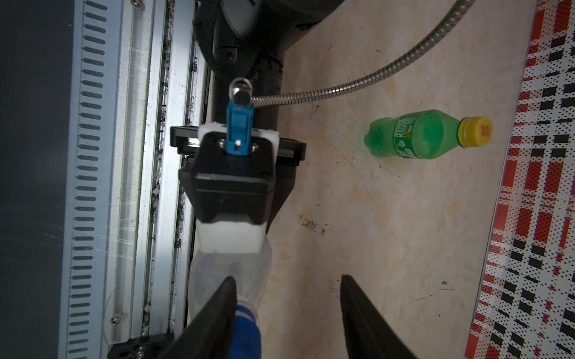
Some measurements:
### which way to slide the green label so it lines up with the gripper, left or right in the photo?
left

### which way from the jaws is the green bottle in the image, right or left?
right

